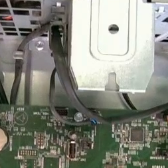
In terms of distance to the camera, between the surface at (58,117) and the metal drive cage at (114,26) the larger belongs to the surface at (58,117).
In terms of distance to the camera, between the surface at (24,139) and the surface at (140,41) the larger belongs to the surface at (24,139).
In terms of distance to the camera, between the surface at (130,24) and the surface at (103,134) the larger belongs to the surface at (103,134).
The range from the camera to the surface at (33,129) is 22.5 cm.
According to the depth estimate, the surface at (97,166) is 23.0 cm from the camera.
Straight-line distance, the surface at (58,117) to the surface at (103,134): 4.3 cm.
